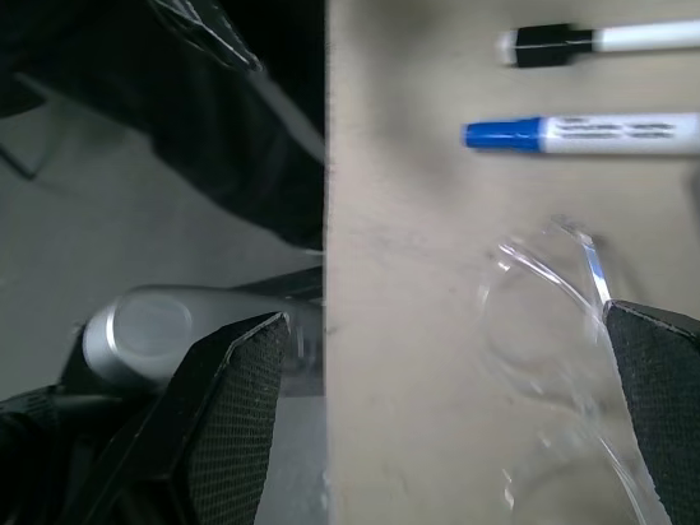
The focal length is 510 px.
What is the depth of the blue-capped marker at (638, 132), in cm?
17.9
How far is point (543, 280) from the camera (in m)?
0.173
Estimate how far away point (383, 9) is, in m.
0.250
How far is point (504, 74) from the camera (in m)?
0.213
